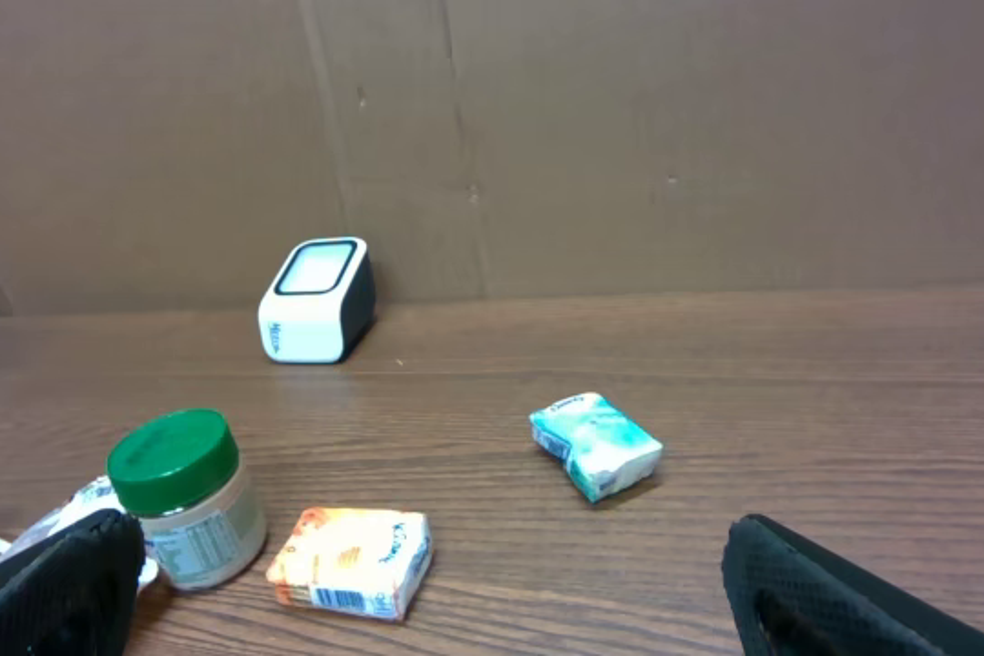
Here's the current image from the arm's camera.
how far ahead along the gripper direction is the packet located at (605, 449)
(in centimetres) About 21.4 centimetres.
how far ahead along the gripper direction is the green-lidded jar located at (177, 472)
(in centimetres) About 17.3 centimetres.
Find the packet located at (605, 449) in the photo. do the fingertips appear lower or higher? Lower.
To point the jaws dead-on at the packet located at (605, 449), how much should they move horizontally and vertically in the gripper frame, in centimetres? Right: 9.3 centimetres, down: 13.8 centimetres.
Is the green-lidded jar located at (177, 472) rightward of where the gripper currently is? No.
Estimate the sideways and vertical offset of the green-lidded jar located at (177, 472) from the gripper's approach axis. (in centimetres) Left: 13.9 centimetres, down: 12.5 centimetres.
